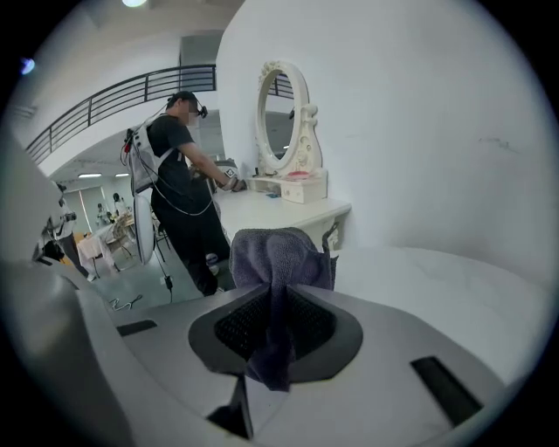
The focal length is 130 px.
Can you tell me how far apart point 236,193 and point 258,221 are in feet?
1.888

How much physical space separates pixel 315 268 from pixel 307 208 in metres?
0.384

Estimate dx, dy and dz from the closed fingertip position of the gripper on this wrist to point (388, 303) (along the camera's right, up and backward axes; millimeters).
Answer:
(151, -58, -23)

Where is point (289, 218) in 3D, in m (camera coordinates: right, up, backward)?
(0.029, 0.006, -0.408)

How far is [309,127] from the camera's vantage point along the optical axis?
0.502 m

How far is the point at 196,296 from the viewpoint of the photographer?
981 millimetres

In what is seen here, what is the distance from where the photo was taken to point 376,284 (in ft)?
0.534

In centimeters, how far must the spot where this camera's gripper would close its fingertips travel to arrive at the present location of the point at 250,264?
2.6

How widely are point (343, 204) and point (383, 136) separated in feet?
0.909

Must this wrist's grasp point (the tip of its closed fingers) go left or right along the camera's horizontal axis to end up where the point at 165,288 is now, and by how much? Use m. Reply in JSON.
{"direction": "left", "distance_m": 1.206}

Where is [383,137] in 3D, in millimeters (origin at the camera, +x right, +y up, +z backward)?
(317, 257, -305)

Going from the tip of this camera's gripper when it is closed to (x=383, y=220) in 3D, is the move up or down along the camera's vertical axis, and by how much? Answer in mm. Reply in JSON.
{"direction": "up", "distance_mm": 54}

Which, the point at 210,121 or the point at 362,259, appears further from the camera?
the point at 210,121

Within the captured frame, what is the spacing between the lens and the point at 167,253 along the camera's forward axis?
1.580 meters

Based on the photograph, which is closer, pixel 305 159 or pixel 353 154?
pixel 353 154

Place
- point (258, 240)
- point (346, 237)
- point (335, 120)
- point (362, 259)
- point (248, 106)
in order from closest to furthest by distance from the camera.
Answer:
point (258, 240) → point (362, 259) → point (335, 120) → point (346, 237) → point (248, 106)

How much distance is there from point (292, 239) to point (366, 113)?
499 millimetres

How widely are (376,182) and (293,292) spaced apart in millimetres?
456

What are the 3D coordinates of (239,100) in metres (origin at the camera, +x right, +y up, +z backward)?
(-0.429, 1.278, -1.085)

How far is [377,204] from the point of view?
39.0 centimetres

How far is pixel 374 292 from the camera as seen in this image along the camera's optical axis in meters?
0.152

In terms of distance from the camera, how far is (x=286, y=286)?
0.101 metres

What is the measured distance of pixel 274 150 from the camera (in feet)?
2.762

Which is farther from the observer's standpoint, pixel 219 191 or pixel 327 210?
pixel 219 191

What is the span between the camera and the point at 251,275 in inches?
4.45

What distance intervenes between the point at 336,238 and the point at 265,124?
918 millimetres

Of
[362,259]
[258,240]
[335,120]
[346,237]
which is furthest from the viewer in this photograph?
[346,237]
